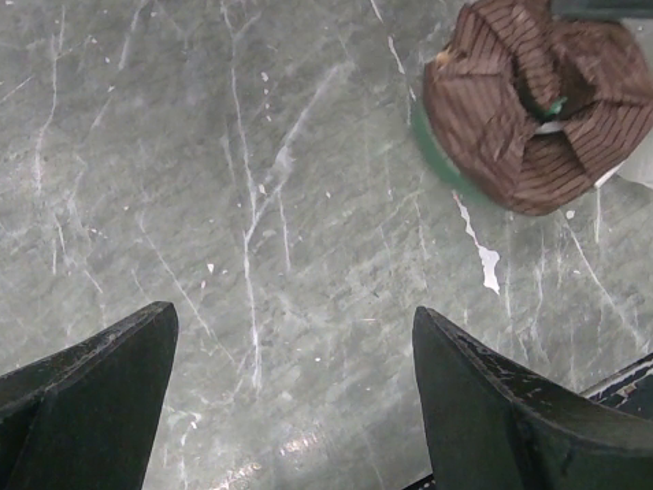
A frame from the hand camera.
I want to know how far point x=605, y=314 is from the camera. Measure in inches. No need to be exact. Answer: Approx. 17 in
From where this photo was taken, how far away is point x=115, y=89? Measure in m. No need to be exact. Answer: Approx. 0.37 m
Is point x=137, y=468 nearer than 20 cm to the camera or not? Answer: Yep
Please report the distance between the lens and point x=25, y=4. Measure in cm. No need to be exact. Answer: Approx. 36 cm
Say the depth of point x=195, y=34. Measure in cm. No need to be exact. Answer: Approx. 39 cm
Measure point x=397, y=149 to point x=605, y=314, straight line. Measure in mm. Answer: Approx. 217 mm
